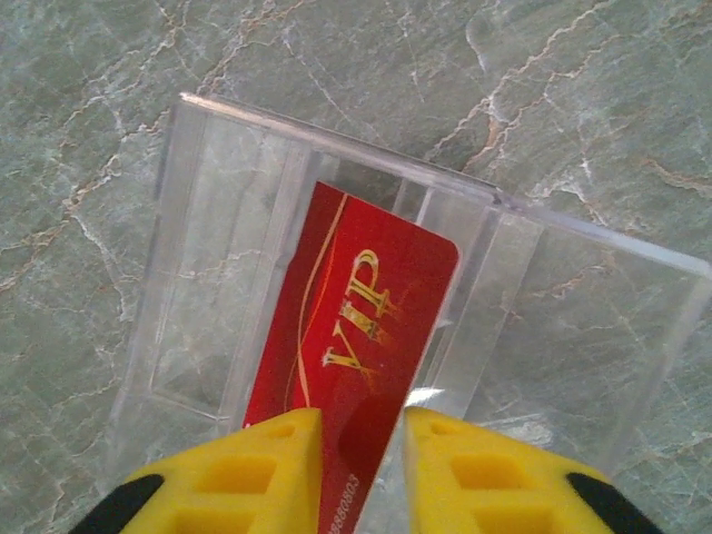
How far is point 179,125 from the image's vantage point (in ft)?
0.45

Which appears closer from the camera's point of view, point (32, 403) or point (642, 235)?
point (642, 235)

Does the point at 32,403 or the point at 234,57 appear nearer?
the point at 234,57

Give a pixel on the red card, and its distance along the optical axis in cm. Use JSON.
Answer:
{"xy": [356, 323], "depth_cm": 9.3}

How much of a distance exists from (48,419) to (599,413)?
0.652 feet

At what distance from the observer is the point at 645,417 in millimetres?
135

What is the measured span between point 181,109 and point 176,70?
0.038ft

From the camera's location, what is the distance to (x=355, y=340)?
0.09 metres

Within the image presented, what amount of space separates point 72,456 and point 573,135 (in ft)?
0.69

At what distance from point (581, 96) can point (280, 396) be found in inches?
4.48

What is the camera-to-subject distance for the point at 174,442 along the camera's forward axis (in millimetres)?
161

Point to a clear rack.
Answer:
[200,267]

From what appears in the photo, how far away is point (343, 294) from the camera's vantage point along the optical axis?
0.316ft

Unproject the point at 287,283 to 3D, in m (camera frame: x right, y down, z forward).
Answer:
(-0.019, 0.005, 0.111)

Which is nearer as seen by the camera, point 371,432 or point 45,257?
point 371,432

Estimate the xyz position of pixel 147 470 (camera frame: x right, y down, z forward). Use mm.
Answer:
(-33, 32, 66)

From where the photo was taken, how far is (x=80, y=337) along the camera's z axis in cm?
15.7

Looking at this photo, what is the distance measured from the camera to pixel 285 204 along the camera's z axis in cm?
13.7

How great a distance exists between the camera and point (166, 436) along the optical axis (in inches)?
6.32
